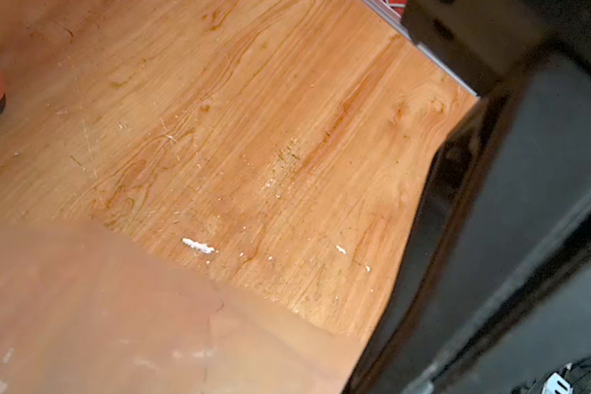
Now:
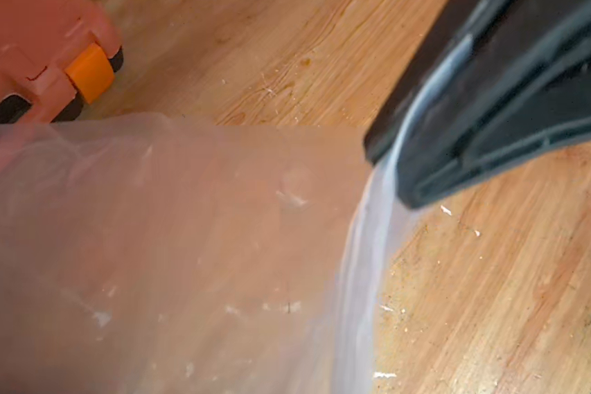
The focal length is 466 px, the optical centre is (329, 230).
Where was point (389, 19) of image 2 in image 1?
[282, 69]
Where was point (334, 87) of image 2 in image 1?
[234, 134]
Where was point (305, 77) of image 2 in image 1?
[205, 123]
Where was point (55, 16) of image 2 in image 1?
out of view
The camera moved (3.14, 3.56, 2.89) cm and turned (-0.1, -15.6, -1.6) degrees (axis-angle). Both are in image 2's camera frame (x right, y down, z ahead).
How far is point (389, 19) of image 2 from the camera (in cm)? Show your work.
Same point in image 1: (282, 69)
Lens distortion: small, but non-square pixels can throw off triangulation
Estimated depth: about 47.5 cm
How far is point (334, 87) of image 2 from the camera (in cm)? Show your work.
Same point in image 1: (234, 134)
Lens distortion: small, but non-square pixels can throw off triangulation
Estimated depth: about 44.3 cm
